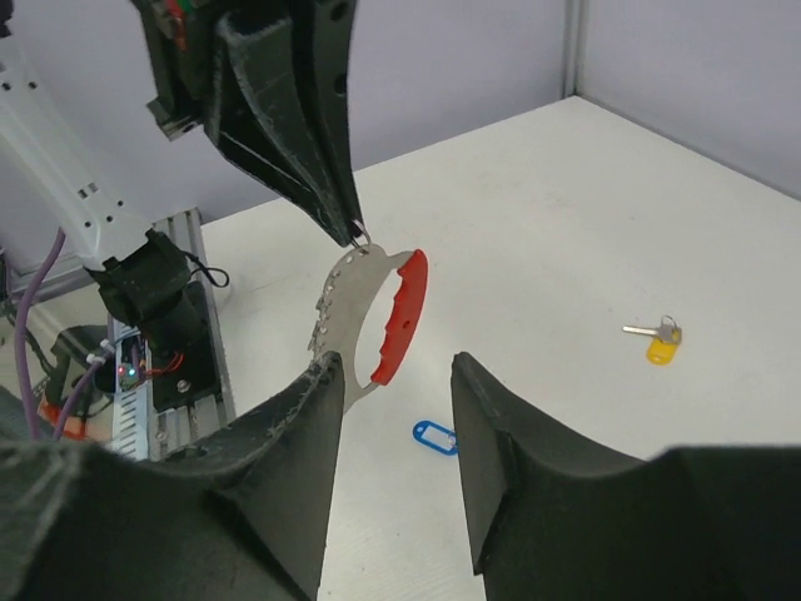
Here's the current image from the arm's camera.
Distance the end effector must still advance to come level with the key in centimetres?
20.0 cm.
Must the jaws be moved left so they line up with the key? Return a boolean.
False
